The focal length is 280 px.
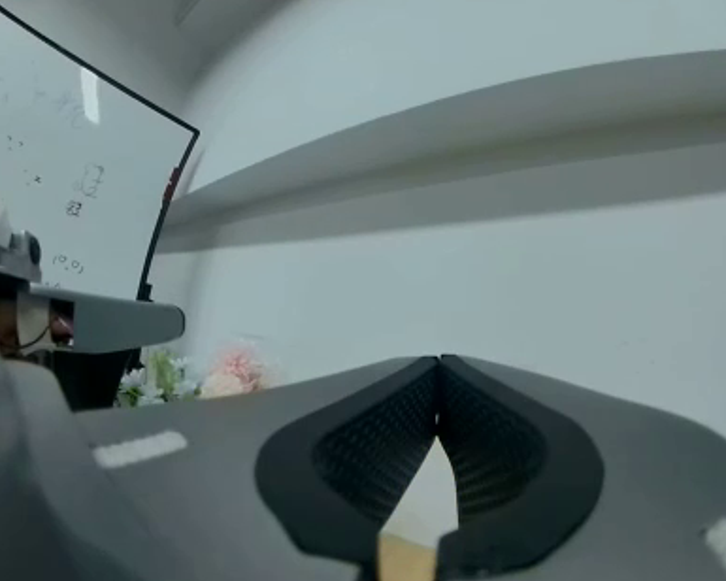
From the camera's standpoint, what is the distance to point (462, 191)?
0.472 meters

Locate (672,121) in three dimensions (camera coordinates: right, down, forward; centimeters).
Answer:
(49.6, -25.0, 23.2)

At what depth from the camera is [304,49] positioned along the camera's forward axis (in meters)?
0.708

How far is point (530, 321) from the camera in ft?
1.242

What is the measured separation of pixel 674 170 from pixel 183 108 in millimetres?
2501

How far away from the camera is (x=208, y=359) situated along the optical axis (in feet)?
2.949

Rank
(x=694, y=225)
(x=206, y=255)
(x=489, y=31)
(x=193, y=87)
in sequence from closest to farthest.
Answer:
(x=694, y=225) < (x=489, y=31) < (x=206, y=255) < (x=193, y=87)

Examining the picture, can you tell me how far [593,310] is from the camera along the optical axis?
1.061ft

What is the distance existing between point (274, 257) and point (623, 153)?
819 millimetres

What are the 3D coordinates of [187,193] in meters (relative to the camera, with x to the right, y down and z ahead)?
(-0.624, -0.299, 0.927)

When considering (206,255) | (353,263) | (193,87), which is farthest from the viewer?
(193,87)

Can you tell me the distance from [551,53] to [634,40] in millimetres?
126

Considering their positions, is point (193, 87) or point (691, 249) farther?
point (193, 87)

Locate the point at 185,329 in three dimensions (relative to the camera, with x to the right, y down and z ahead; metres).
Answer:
(-0.650, 0.162, 1.046)

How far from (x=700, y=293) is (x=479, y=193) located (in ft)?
1.277

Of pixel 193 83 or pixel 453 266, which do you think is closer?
pixel 453 266

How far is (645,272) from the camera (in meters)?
0.277

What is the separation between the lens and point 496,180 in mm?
434

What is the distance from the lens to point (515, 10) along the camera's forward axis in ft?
0.943

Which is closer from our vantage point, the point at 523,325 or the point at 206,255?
the point at 523,325

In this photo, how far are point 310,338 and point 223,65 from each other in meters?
1.777

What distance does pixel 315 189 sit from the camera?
0.728 meters

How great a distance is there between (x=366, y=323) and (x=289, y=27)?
123.4 centimetres
